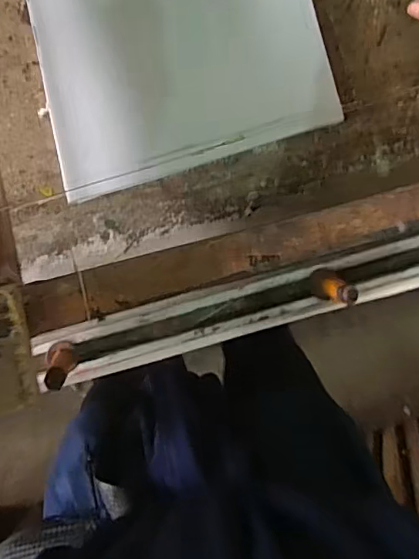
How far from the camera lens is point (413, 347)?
1335 millimetres

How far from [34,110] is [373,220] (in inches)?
10.36

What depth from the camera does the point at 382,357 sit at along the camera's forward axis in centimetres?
132.1

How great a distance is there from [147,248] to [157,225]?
0.064 ft

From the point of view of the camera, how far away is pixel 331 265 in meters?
0.37

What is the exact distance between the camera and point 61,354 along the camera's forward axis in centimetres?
34.9

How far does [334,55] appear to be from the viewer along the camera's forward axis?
0.39m

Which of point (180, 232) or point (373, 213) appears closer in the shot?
point (373, 213)

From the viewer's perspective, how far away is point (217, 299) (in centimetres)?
36.6

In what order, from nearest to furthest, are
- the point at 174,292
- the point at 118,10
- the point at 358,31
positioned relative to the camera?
the point at 174,292 < the point at 118,10 < the point at 358,31

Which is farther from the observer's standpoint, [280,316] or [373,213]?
[280,316]

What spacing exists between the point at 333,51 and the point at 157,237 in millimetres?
211

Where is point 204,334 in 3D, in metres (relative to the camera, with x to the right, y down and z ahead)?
(-0.006, 0.034, 0.370)

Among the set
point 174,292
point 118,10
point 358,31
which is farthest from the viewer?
point 358,31

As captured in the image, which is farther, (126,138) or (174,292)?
(126,138)

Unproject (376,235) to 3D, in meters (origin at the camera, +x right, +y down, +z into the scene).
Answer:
(0.108, -0.033, 0.342)

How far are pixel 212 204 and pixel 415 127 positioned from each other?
0.18 metres

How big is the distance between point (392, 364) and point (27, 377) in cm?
117.0

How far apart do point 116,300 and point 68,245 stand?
0.09 meters

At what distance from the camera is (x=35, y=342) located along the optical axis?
34.9cm

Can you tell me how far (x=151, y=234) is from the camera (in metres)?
0.39

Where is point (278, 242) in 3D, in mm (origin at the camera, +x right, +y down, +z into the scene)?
(42, -27, 325)

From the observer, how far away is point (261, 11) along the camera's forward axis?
1.204 feet
